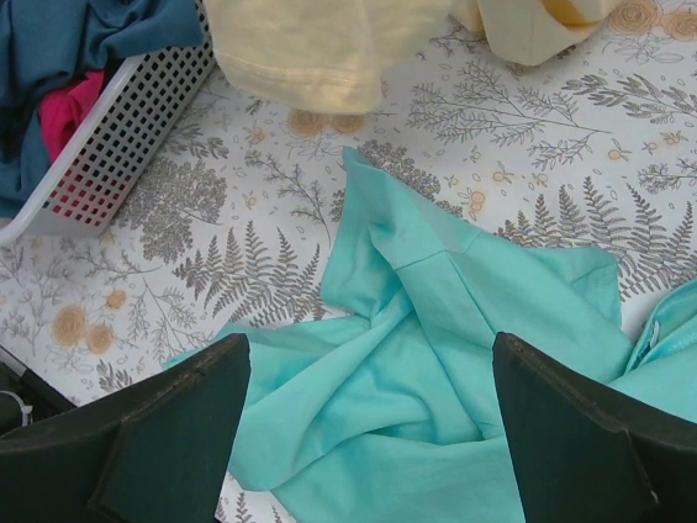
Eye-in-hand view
Query: How far am I from the flowered table cloth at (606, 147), measured at the fingertips?
Result: 31.5 cm
Query: How far does the arm still need to advance before the fingertips are even with the basket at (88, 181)?
Result: 24.9 cm
Query: distance camera the teal garment at (370, 428)
Result: 32.9 cm
Query: The teal garment at (370, 428), left or right of the fingertips, and how much?
Result: Left 0.2 cm
Query: In this picture, the basket is left of the gripper or right?
Result: Left
